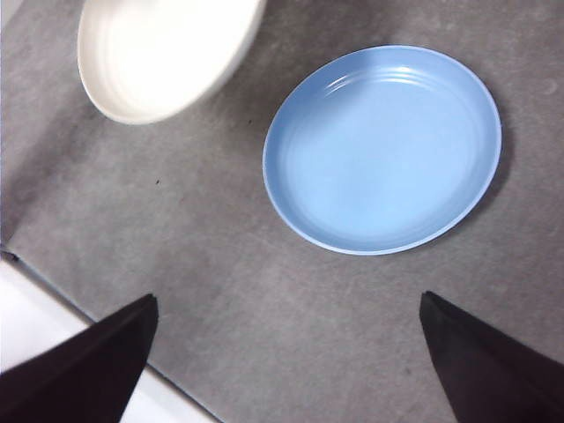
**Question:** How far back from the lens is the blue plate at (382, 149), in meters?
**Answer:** 0.358 m

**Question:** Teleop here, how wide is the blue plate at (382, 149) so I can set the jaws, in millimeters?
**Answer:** 199 mm

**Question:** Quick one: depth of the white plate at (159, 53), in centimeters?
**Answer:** 35.3 cm

